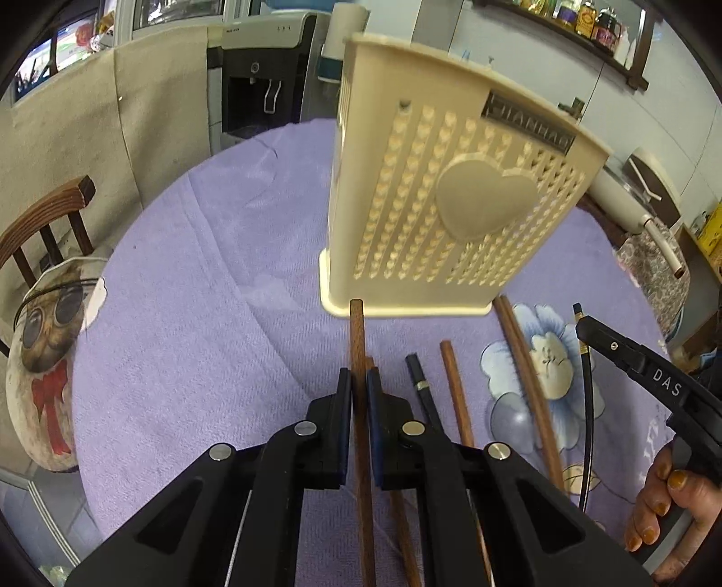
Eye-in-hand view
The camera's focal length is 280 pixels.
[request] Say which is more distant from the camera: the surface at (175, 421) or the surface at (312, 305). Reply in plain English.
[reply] The more distant is the surface at (312, 305).
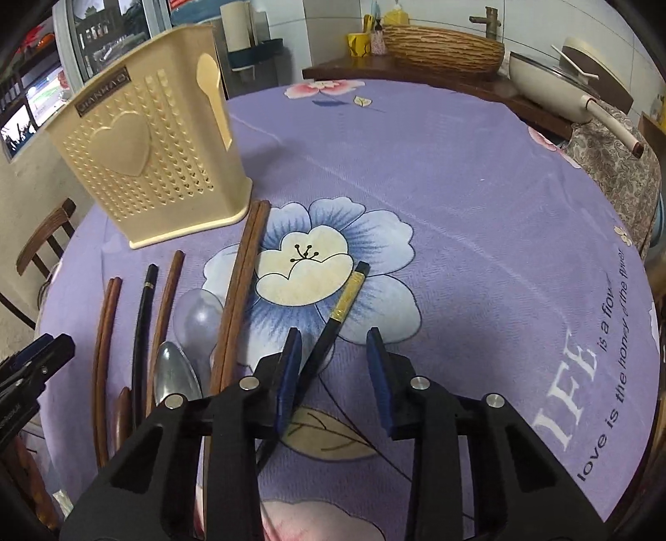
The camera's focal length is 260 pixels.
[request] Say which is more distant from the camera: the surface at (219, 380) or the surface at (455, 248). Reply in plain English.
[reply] The more distant is the surface at (455, 248).
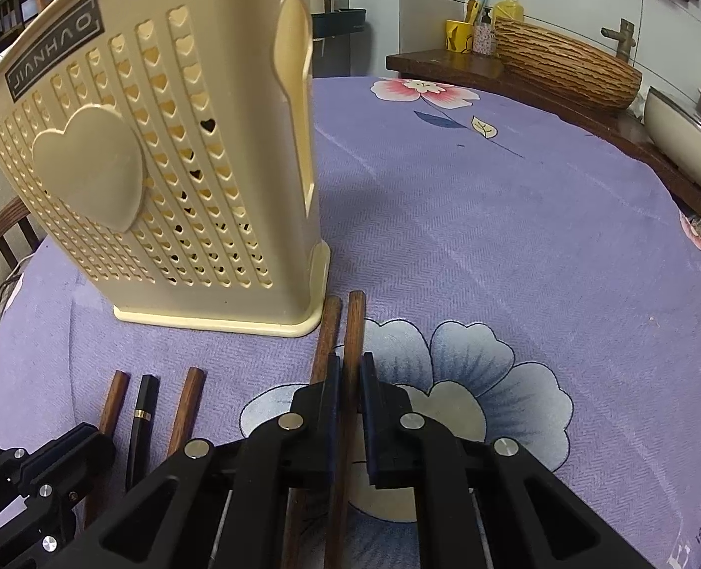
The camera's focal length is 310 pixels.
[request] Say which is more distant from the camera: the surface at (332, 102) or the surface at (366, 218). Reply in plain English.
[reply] The more distant is the surface at (332, 102).
